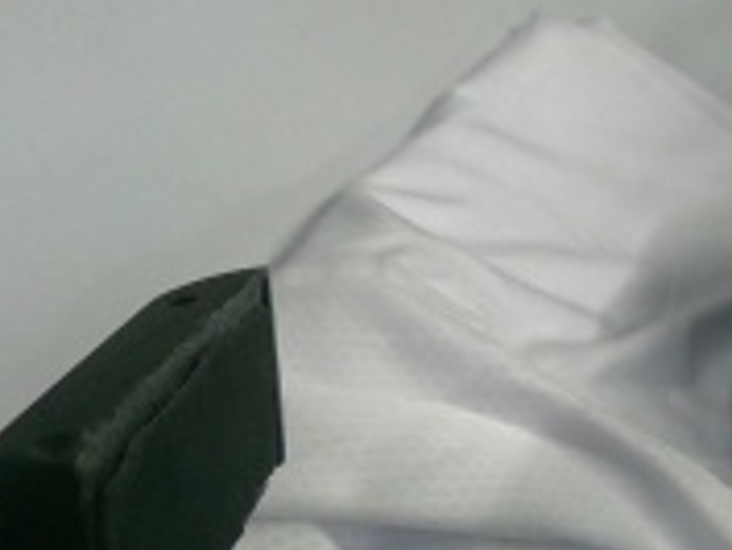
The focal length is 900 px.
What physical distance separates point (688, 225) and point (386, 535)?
15.0cm

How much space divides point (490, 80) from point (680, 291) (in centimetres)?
8.5

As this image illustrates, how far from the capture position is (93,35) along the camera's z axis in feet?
0.760

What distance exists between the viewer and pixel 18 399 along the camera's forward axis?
0.544 feet

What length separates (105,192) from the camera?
0.660ft

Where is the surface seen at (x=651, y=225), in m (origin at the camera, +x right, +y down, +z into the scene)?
(0.080, -0.014, 0.243)

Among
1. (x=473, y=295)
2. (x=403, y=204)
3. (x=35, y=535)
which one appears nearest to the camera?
(x=35, y=535)

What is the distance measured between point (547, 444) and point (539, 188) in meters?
0.109

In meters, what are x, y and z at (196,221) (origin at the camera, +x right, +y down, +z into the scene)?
(-0.035, -0.012, 0.202)

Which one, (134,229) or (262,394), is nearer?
(262,394)

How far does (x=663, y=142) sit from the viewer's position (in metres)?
0.271

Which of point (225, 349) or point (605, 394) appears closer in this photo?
point (225, 349)

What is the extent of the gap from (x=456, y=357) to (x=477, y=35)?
0.158 m

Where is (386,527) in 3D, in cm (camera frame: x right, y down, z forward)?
(0.4, 3.8, 13.9)

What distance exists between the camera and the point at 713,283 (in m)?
0.235

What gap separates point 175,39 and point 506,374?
0.136m

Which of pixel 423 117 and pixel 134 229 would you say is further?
pixel 423 117

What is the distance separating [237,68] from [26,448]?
0.184m

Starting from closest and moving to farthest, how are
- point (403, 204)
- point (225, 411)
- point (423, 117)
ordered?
point (225, 411)
point (403, 204)
point (423, 117)

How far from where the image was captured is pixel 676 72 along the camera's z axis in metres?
0.297

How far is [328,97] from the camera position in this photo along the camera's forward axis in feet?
0.797

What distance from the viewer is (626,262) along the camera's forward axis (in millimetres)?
230

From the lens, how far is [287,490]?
0.140m
